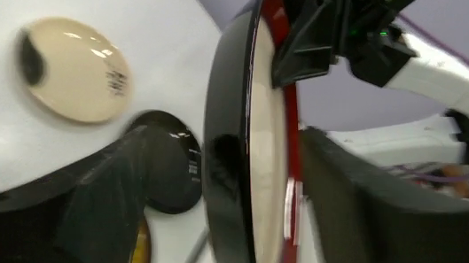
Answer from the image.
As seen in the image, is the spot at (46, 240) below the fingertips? Yep.
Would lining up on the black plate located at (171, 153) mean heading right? nope
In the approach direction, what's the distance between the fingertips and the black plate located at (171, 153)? Estimated 162 millimetres.
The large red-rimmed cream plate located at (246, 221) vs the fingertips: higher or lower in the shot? The large red-rimmed cream plate located at (246, 221) is lower in the shot.
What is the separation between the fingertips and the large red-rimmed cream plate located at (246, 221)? It measures 40 millimetres.
